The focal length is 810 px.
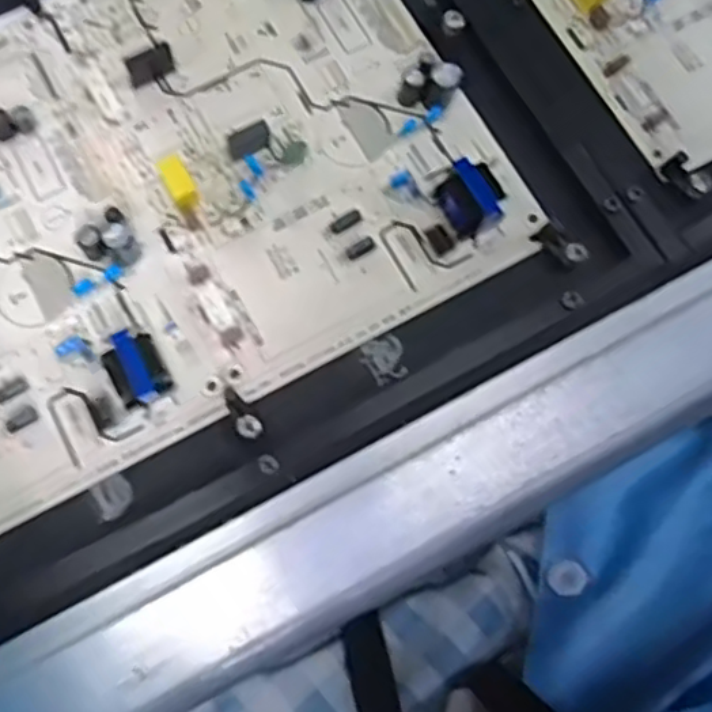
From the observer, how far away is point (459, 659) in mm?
473

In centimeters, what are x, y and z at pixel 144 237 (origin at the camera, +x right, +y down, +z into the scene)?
(-8.6, -4.8, 32.0)

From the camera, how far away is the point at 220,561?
29.2 centimetres

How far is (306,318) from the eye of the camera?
0.318 m

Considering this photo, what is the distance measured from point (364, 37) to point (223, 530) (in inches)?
8.38

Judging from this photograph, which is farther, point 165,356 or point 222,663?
point 165,356

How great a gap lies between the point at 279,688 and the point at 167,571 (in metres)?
0.212

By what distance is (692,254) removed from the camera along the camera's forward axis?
0.330 meters

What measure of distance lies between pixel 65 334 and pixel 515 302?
0.176m

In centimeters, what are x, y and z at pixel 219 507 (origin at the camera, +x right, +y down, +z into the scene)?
(-5.1, 5.4, 29.9)

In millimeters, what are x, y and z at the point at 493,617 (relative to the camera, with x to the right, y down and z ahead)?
(75, 146, 491)

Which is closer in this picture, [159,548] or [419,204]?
[159,548]

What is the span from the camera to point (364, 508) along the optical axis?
0.983 ft

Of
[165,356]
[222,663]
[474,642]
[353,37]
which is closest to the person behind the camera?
[222,663]

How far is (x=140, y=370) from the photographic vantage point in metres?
0.285

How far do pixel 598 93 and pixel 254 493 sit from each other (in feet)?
0.718

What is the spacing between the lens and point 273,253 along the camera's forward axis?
0.323 meters

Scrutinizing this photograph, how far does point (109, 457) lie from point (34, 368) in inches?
1.79

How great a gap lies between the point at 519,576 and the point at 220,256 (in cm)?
29.2

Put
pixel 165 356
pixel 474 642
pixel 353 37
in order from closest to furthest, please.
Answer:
pixel 165 356, pixel 353 37, pixel 474 642

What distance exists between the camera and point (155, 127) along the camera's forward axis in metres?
0.329

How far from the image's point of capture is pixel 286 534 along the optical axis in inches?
11.62
